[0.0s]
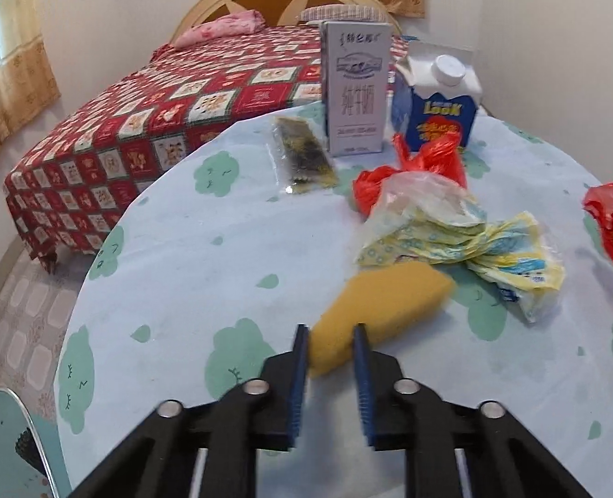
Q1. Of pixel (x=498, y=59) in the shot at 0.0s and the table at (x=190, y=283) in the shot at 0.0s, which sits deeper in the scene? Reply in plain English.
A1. That would be pixel (x=498, y=59) in the shot at 0.0s.

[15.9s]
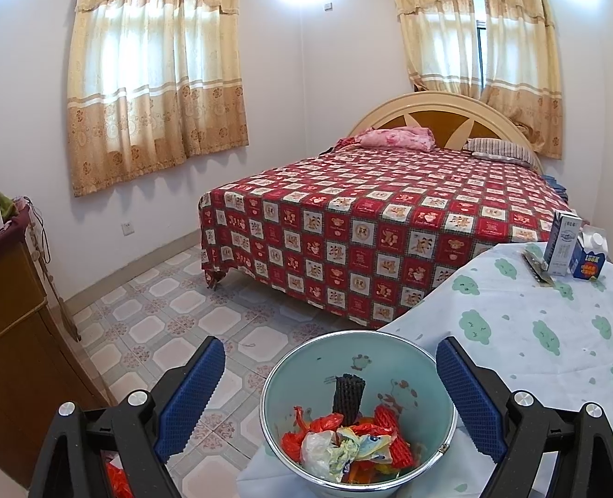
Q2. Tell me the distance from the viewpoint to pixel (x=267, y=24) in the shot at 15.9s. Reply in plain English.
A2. I'd say 224.2 cm.

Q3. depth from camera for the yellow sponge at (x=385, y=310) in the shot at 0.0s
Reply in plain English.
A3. 12.4 cm, roughly.

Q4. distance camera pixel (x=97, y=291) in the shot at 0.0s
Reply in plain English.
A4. Depth: 17.0 cm.

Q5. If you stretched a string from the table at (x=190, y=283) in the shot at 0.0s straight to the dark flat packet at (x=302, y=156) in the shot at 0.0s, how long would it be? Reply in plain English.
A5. It's about 14.1 cm.

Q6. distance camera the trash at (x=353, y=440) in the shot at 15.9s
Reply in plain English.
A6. That's 27.2 cm.

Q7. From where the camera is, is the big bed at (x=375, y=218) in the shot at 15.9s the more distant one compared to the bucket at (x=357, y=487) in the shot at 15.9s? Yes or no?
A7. yes

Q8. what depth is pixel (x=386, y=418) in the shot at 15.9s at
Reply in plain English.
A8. Somewhere near 36.3 cm.

